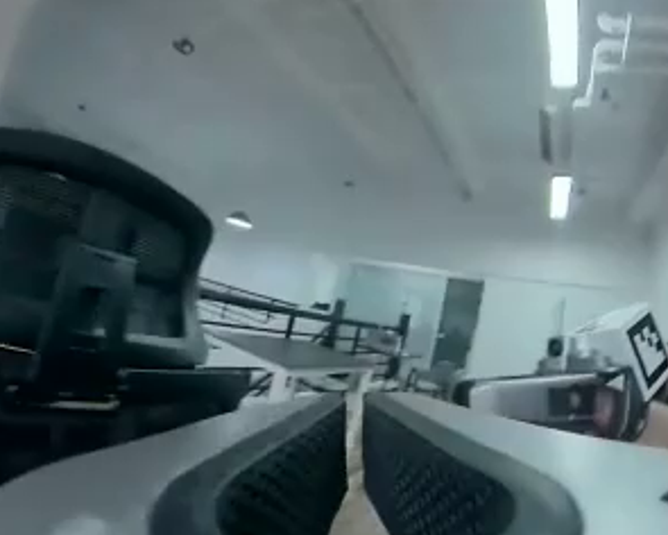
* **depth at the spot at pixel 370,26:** 234 cm.
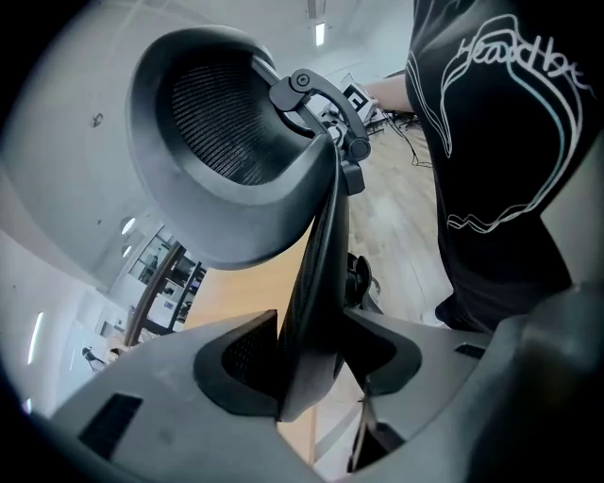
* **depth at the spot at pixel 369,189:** 180 cm.
